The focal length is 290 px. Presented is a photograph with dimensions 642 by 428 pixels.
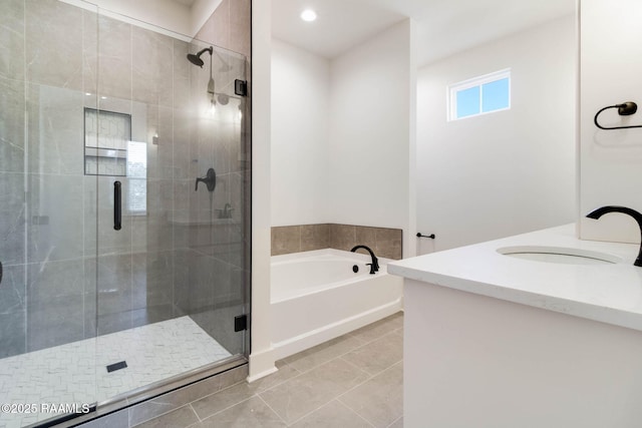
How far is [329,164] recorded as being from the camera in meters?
3.56

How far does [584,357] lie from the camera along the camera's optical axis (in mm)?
594

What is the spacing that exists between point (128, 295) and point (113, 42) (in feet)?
6.51

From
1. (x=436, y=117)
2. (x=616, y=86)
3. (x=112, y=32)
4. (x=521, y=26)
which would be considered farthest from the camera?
(x=436, y=117)

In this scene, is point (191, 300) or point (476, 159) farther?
point (476, 159)

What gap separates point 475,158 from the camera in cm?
324

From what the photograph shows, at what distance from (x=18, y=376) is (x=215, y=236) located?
135 cm

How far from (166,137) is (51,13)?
1019 millimetres

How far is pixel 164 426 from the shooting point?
1.42 meters

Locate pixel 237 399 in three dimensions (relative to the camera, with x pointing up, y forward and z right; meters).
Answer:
(-1.02, 1.61, -0.46)

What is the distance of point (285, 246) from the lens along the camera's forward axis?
319 centimetres

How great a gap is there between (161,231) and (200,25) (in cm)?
183

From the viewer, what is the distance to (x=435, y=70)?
3.54 m

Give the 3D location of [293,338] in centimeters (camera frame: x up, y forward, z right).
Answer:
(-89, 209, -20)

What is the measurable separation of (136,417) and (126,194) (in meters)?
1.57

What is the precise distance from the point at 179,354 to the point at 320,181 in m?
2.24

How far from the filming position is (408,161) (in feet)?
9.14

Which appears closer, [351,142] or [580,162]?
[580,162]

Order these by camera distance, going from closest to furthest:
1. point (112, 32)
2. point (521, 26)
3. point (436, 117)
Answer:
point (112, 32), point (521, 26), point (436, 117)

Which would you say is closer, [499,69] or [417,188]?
[499,69]

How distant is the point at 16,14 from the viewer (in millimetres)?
1910

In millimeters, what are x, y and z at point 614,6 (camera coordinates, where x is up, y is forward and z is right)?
(921, 1301, 1302)

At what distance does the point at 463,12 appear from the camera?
2594 mm
